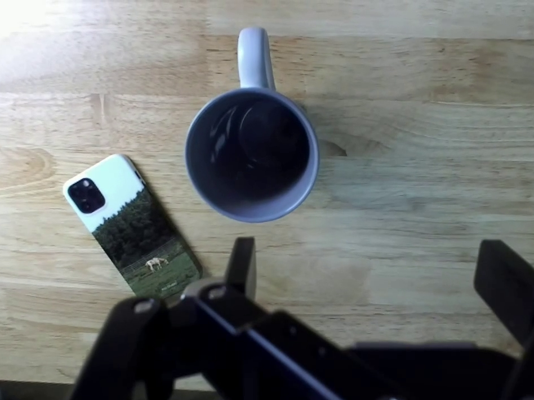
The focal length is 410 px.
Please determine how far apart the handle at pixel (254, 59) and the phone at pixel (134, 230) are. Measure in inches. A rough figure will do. 9in
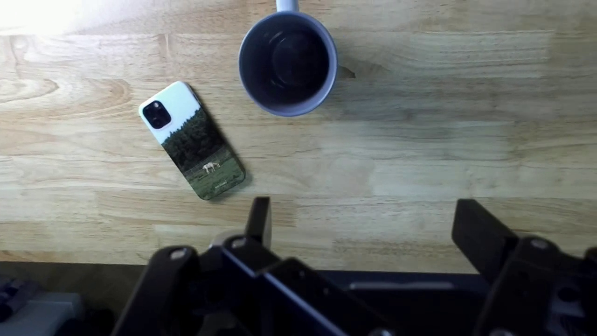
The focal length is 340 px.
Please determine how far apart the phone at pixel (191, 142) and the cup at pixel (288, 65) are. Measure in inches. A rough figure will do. 6in
